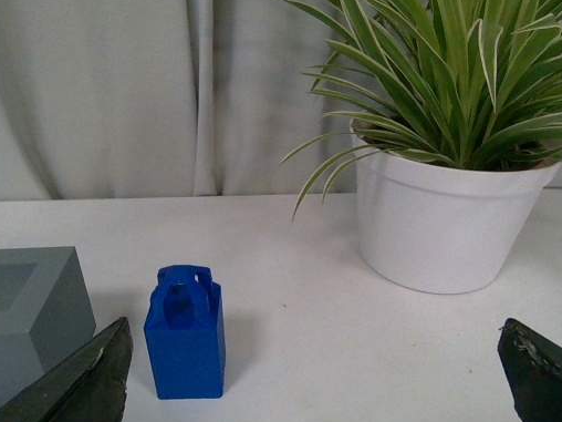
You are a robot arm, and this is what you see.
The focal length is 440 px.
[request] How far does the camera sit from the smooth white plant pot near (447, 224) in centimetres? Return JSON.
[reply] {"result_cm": 36.6}
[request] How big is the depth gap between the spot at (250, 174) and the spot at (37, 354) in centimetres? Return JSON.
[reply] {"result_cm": 32.5}
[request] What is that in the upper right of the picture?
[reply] A leafy plant in a white pot
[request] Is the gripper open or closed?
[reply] Open
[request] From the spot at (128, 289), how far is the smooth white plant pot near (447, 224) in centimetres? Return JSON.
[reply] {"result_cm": 29.4}
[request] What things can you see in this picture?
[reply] A leafy potted plant, a blue block-like object and part of a grey block-like object sit on a white surface in front of a pale curtain, with dark gripper tips at the edges.
